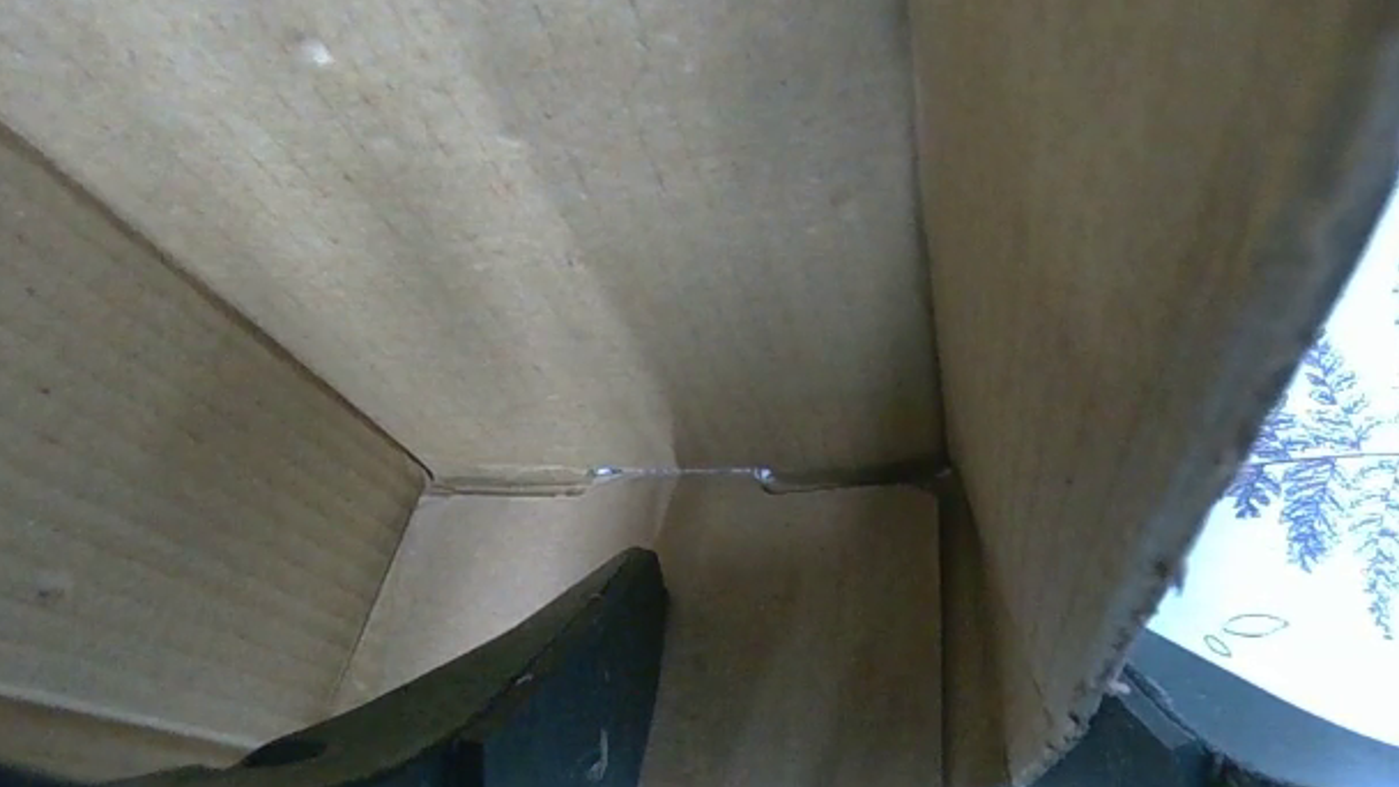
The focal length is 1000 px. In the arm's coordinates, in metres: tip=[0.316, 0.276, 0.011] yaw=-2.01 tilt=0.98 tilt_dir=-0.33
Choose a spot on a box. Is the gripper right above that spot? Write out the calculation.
Box: at (468, 235)
Where the gripper would land: (829, 570)
Gap right in the image ≈ -0.033 m
Gap up in the image ≈ 0.040 m
Image right, in the arm's axes = (cos(yaw), sin(yaw)) = (cos(-2.01), sin(-2.01)) = (-0.425, -0.905)
Image up, in the arm's axes = (-sin(yaw), cos(yaw)) = (0.905, -0.425)
Move = gap right × image right + gap up × image up = -0.033 × (-0.425, -0.905) + 0.040 × (0.905, -0.425) = (0.050, 0.013) m
Target = tip + move = (0.316, 0.276) + (0.050, 0.013) = (0.366, 0.289) m
Length of the move = √(0.050² + 0.013²) = 0.052 m
Lined up (within 0.02 m)? 0.052 ≥ 0.02, so no
